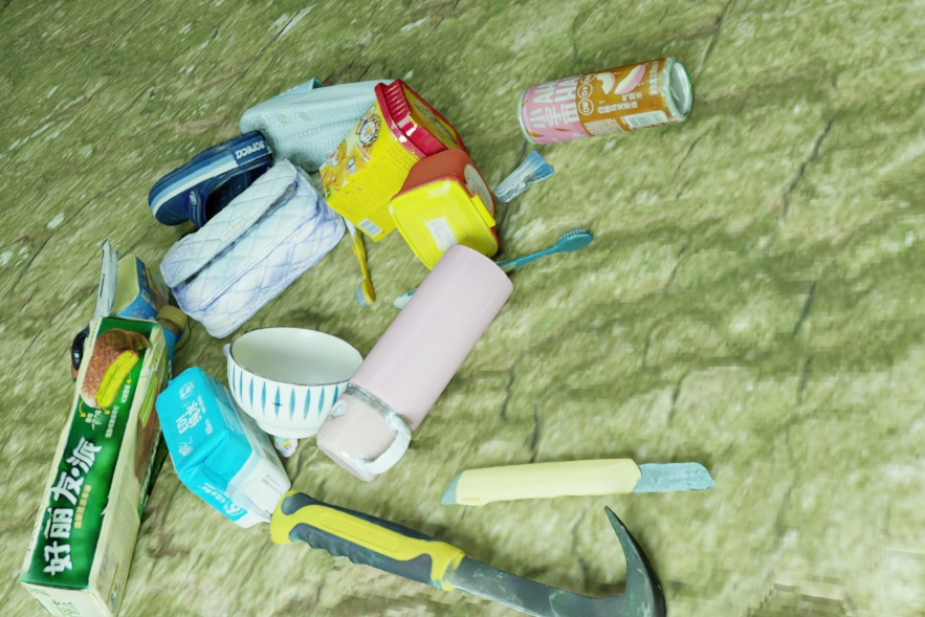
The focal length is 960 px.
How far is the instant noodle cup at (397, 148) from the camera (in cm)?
95.5
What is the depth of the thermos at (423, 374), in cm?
76.2
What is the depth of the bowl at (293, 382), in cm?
81.9
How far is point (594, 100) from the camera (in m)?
0.83
